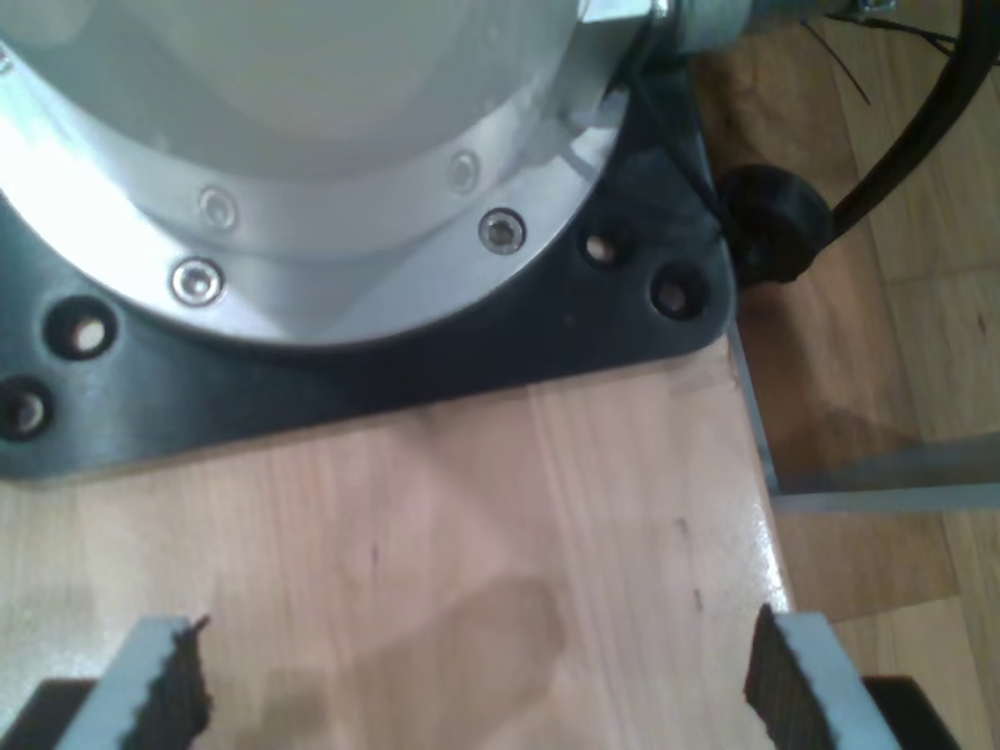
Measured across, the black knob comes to 20 mm.
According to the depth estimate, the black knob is 189 mm from the camera.
